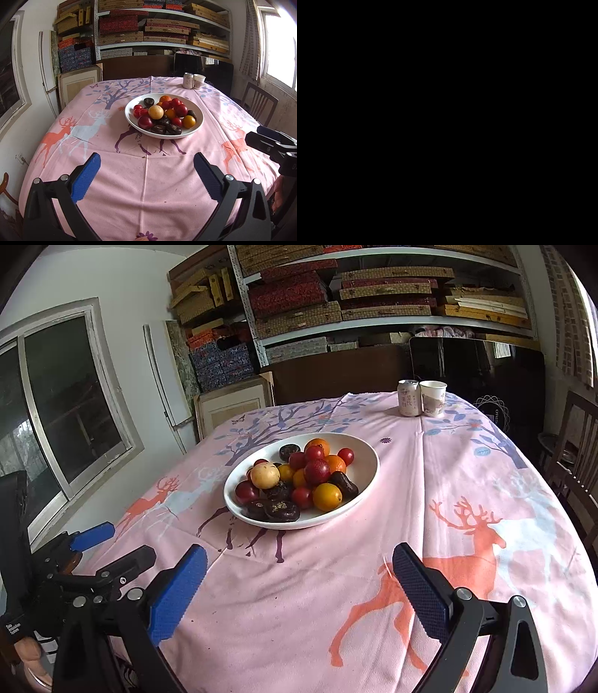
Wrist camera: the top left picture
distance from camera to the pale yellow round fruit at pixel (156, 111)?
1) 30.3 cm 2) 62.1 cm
1) 30.3 cm
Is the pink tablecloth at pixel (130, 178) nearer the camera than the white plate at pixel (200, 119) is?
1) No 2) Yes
2) Yes
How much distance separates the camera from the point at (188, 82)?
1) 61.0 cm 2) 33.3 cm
1) 61.0 cm
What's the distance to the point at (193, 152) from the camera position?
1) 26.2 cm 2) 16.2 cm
1) 26.2 cm
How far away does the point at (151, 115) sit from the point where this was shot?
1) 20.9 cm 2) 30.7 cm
2) 30.7 cm
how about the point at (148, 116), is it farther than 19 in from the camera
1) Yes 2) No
2) No
